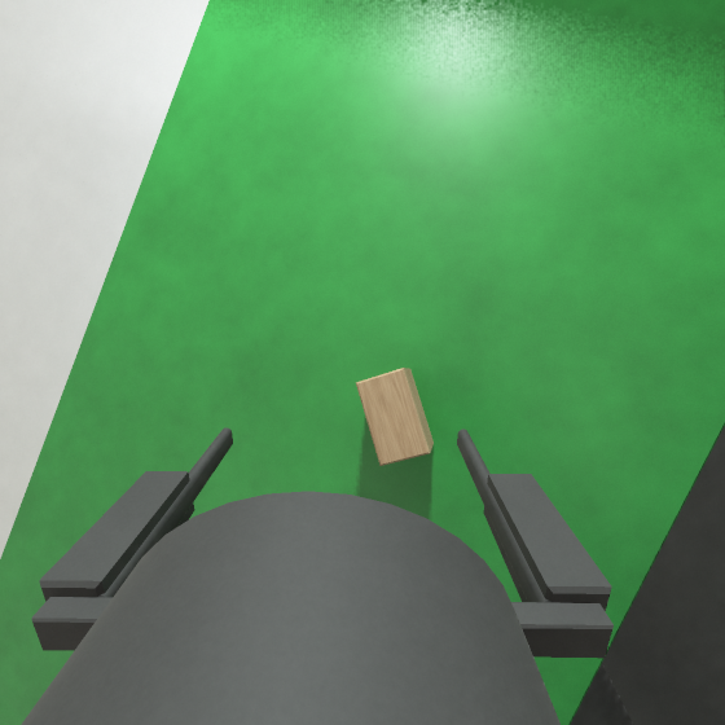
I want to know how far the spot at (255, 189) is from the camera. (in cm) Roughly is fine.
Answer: 32cm
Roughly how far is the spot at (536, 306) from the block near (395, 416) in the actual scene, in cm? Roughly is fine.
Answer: 13cm
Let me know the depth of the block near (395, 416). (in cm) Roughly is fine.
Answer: 24cm
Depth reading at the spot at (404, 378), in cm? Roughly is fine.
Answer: 24cm
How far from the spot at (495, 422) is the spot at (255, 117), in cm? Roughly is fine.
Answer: 33cm
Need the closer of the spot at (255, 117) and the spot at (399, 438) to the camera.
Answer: the spot at (399, 438)
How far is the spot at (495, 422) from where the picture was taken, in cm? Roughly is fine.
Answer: 27cm
